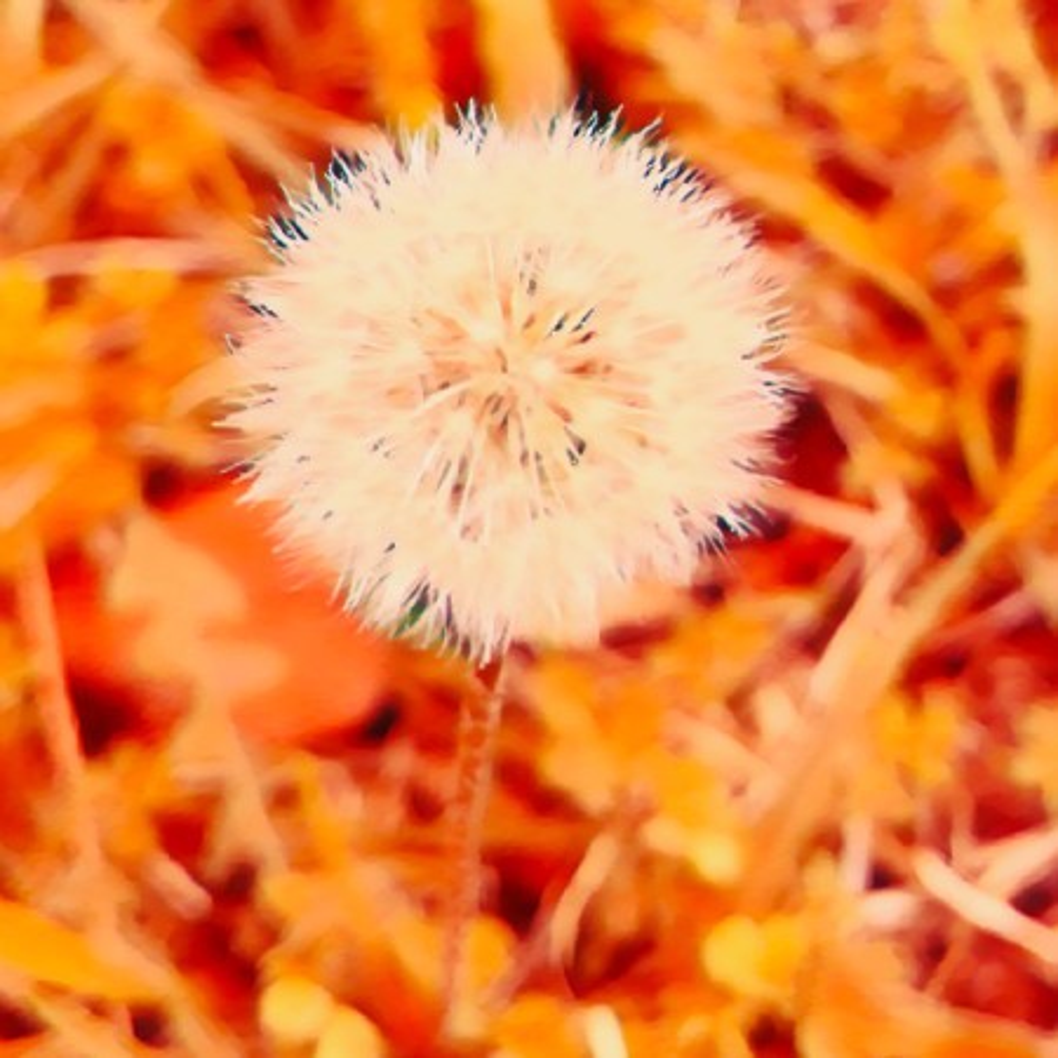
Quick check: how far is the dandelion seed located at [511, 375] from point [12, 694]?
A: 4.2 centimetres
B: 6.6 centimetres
B: 6.6 centimetres
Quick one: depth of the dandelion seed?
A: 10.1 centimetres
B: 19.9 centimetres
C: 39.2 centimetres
B: 19.9 centimetres
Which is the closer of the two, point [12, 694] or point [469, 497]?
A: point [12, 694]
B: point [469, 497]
B: point [469, 497]
